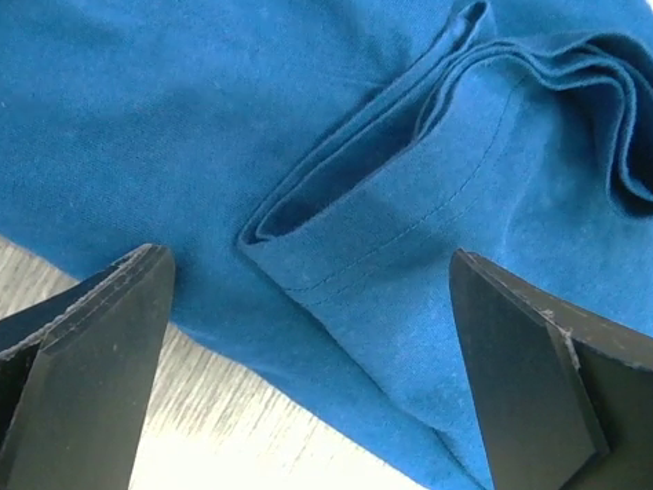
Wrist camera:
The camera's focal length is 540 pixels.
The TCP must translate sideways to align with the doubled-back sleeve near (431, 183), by 34 mm to the right.
